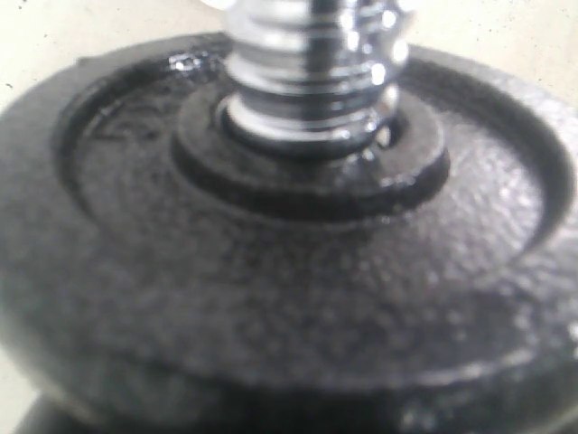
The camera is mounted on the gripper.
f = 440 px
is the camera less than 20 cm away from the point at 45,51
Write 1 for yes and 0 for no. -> 0
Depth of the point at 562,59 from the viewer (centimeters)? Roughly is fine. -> 25
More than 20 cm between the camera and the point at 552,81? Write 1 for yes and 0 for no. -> 1
